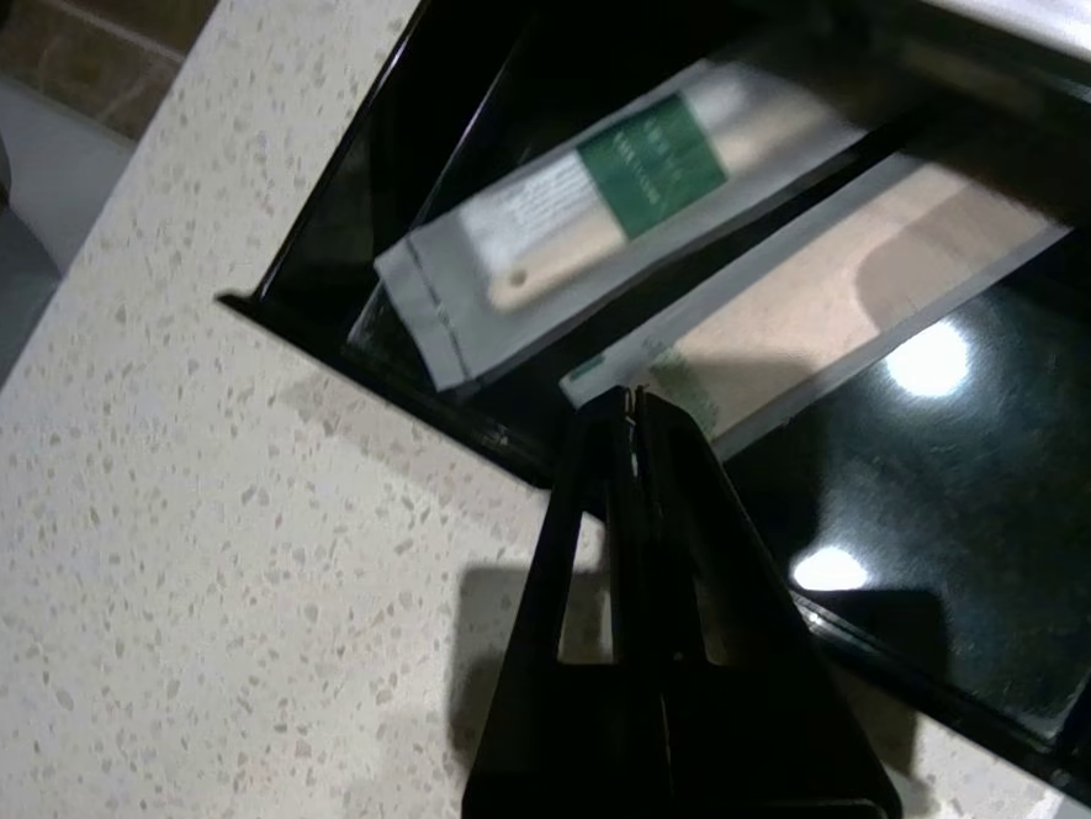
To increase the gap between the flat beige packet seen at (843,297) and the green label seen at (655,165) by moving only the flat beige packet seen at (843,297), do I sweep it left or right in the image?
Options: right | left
right
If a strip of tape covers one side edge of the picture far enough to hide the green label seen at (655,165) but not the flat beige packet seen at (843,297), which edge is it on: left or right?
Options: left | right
left
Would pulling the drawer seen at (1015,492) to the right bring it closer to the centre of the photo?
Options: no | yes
no
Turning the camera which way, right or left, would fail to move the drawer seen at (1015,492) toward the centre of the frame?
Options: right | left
left
